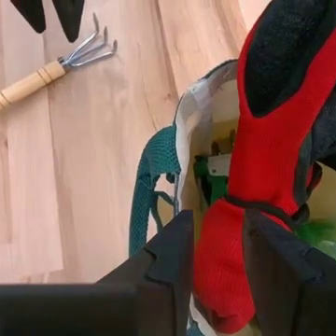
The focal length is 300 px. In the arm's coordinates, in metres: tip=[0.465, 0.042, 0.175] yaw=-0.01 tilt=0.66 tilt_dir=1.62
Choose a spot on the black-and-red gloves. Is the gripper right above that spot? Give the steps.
Black-and-red gloves: pixel (282, 140)
Going straight down, the gripper lands at: (215, 236)
Error right in the picture ≈ 0.034 m
Error up in the picture ≈ 0.045 m
Picture right, in the arm's axes = (cos(yaw), sin(yaw)) = (cos(-0.01), sin(-0.01)) = (1.000, -0.010)
Picture up, in the arm's axes = (-sin(yaw), cos(yaw)) = (0.010, 1.000)
Move = error right × picture right + error up × picture up = 0.034 × (1.000, -0.010) + 0.045 × (0.010, 1.000) = (0.034, 0.045) m
Target = tip + move = (0.465, 0.042) + (0.034, 0.045) = (0.499, 0.087) m
Distance to move = √(0.034² + 0.045²) = 0.056 m
Lined up (within 0.02 m)? 0.056 ≥ 0.02, so no
